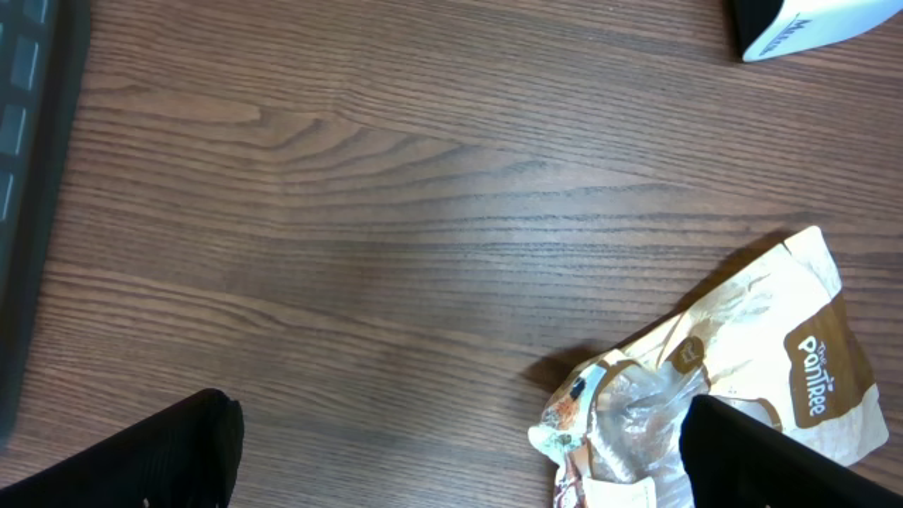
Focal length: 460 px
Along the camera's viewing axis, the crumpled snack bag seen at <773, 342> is 28 cm out.
